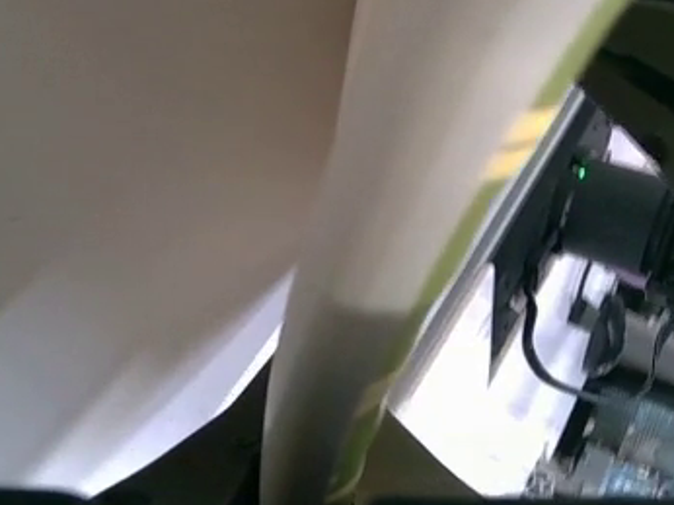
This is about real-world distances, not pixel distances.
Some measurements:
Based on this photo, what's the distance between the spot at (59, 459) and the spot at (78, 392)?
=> about 15mm
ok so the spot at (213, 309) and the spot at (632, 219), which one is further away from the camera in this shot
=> the spot at (632, 219)
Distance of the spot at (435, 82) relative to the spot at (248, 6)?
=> about 123mm
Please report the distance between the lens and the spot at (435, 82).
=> about 52mm
